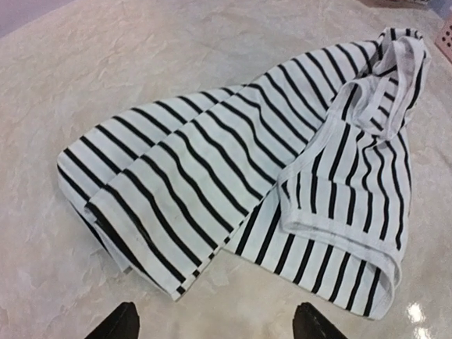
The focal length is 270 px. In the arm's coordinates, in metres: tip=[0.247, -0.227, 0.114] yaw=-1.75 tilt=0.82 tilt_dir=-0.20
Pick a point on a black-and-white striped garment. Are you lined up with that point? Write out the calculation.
Black-and-white striped garment: at (171, 181)
Where the gripper would land, going straight down: (211, 301)
Offset right in the image ~ -0.031 m
Offset up in the image ~ 0.088 m
Image right, in the arm's axes = (cos(yaw), sin(yaw)) = (cos(-1.75), sin(-1.75)) = (-0.178, -0.984)
Image up, in the arm's axes = (-sin(yaw), cos(yaw)) = (0.984, -0.178)
Move = offset right * image right + offset up * image up = -0.031 * (-0.178, -0.984) + 0.088 * (0.984, -0.178) = (0.092, 0.015) m
Goal = tip + move = (0.247, -0.227) + (0.092, 0.015) = (0.339, -0.212) m
Length of the move = sqrt(0.092**2 + 0.015**2) = 0.093 m
Lined up (within 0.02 m)? 0.093 >= 0.02, so no
